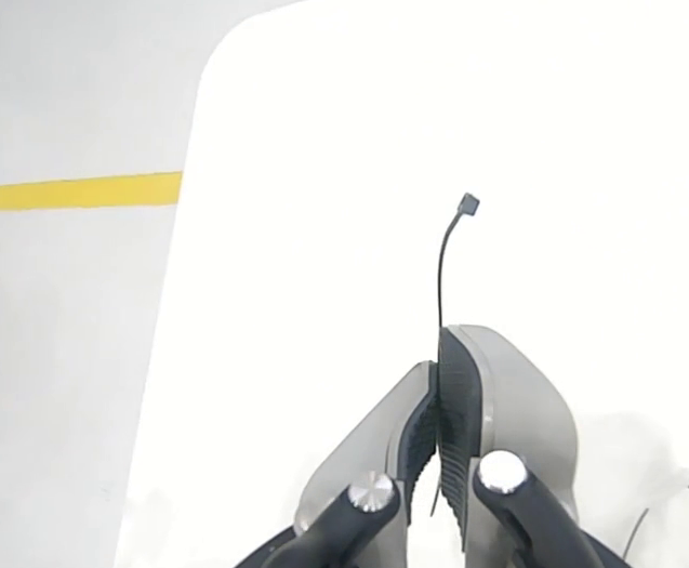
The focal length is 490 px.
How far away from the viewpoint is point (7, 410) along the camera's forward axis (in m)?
1.812

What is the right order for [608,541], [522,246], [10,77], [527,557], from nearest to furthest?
1. [527,557]
2. [608,541]
3. [522,246]
4. [10,77]

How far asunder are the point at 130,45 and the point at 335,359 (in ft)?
6.306

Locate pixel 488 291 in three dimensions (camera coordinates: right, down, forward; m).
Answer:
(0.074, 0.005, 0.238)

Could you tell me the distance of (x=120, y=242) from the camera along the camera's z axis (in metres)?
1.680

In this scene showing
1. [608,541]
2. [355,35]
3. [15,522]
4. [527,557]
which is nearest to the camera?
[527,557]

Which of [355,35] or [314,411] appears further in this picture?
[355,35]

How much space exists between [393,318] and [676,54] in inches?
7.28

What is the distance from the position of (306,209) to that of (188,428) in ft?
0.536

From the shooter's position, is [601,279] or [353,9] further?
[353,9]

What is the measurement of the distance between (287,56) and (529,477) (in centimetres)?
35.4

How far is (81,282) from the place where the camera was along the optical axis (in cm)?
174.7

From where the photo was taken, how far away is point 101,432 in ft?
4.982

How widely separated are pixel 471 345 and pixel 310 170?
25.3 cm

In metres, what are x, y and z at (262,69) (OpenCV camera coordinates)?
(-0.051, -0.144, 0.379)

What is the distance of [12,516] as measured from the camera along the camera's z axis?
165.5cm

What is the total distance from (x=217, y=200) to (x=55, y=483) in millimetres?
1582

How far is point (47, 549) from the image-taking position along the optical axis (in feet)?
4.996

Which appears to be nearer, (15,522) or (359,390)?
(359,390)

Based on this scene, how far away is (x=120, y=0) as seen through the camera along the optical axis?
1991mm

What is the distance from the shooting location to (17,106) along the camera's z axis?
87.56 inches

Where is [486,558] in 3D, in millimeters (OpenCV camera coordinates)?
(24, 47, 73)

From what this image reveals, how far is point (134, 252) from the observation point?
1630 millimetres
